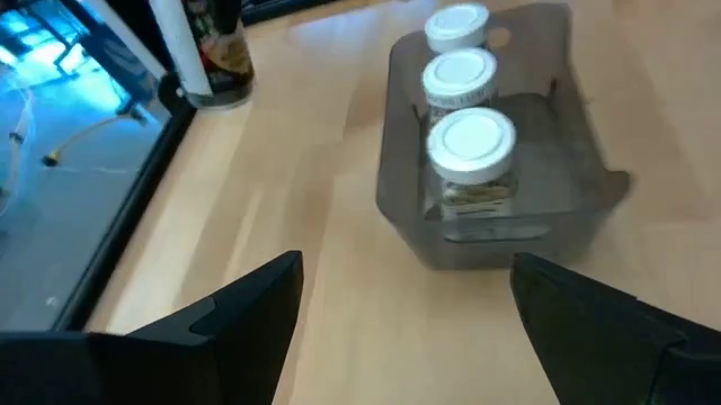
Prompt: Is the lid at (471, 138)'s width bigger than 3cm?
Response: yes

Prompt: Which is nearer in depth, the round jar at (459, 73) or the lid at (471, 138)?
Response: the lid

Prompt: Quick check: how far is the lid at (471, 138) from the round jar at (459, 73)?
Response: 2.2in

